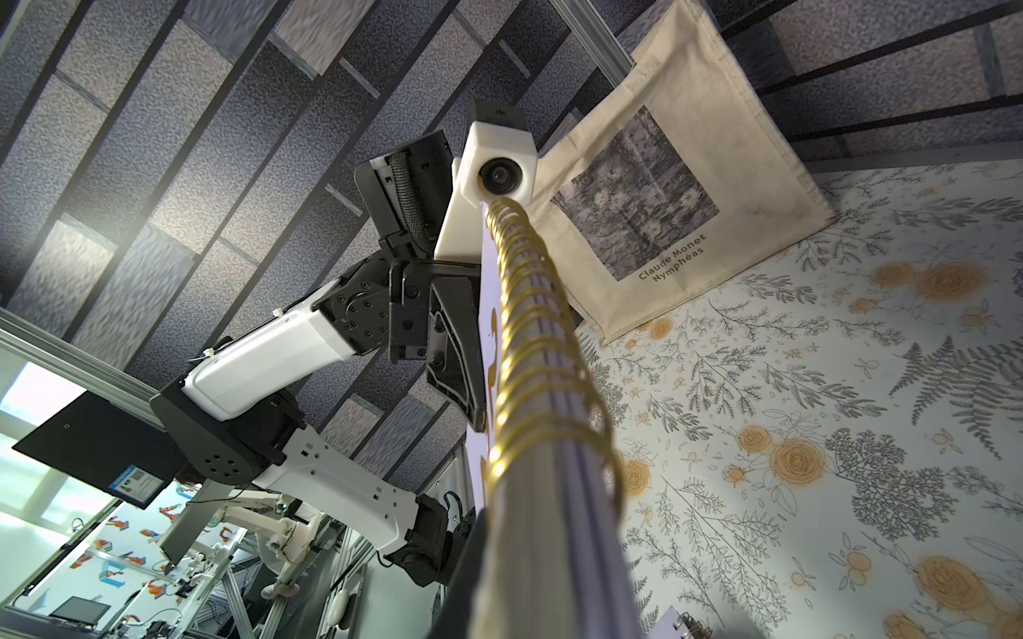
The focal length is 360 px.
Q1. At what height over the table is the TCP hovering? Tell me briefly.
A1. The drop is 301 millimetres.

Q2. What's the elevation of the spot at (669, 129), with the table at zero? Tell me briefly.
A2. It's 198 millimetres up.

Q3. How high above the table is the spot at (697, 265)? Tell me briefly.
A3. It's 31 millimetres up.

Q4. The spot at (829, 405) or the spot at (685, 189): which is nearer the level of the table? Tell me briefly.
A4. The spot at (829, 405) is lower.

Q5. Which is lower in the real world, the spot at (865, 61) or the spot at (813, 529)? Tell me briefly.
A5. The spot at (813, 529) is lower.

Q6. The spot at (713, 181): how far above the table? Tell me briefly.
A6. It's 115 millimetres up.

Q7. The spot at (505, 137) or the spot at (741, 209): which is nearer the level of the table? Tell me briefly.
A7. The spot at (741, 209) is lower.

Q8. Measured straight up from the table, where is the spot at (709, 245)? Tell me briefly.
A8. Its height is 48 millimetres.

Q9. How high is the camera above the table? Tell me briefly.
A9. The camera is at 364 millimetres.

